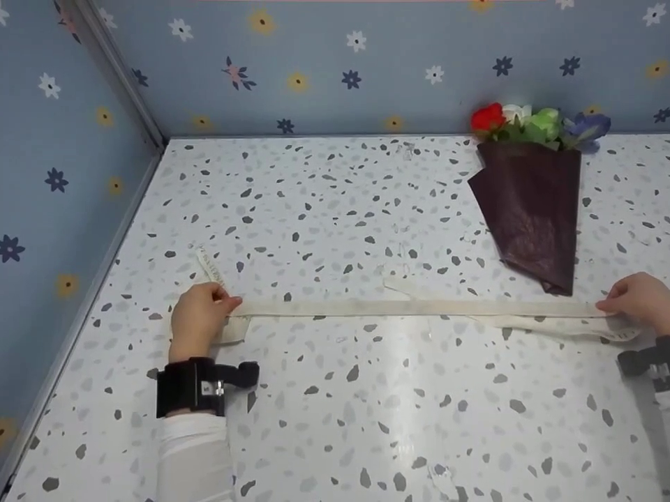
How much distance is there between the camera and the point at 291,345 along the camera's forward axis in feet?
1.74

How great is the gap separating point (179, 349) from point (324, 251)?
257mm

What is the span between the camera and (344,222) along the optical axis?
653mm

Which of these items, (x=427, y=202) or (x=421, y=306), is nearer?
(x=421, y=306)

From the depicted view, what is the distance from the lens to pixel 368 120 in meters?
0.80

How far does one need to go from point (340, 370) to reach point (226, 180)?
0.44 metres

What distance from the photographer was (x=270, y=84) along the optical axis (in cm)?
75.9

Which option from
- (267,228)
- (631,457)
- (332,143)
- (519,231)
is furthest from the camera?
(332,143)

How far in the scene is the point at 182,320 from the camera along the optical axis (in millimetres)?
503

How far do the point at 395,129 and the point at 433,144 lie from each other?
0.10 metres

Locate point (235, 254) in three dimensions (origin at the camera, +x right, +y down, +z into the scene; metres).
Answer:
(-0.163, 0.006, 0.635)

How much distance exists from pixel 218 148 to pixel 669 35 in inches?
35.00

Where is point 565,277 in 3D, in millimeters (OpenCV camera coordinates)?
(360, 41, 537)

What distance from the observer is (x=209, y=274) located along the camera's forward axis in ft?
2.01

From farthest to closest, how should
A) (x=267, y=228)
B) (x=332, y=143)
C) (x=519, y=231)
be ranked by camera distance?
(x=332, y=143), (x=267, y=228), (x=519, y=231)

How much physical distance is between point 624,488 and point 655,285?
0.828 ft

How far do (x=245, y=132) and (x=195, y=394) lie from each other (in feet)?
1.93

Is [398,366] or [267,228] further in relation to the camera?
[267,228]

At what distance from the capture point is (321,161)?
752mm

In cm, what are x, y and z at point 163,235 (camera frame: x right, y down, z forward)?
(-29.3, -2.6, 67.3)

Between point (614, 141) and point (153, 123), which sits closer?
point (614, 141)

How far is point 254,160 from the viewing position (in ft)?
2.53

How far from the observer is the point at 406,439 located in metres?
0.44
